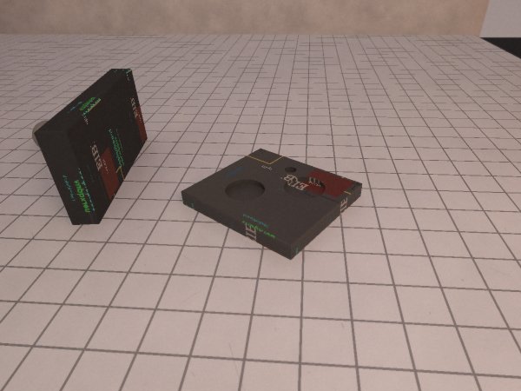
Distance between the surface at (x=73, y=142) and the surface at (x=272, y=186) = 126 mm
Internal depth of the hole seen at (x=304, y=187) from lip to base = 3 mm
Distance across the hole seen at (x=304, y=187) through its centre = 29 mm
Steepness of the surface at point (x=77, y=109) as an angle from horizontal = 0°
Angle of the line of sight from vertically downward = 57°
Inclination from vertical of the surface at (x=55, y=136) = 2°
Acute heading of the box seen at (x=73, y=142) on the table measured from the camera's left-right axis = 89°
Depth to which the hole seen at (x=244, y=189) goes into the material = 4 mm
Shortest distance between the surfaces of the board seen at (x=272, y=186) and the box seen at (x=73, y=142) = 52 mm
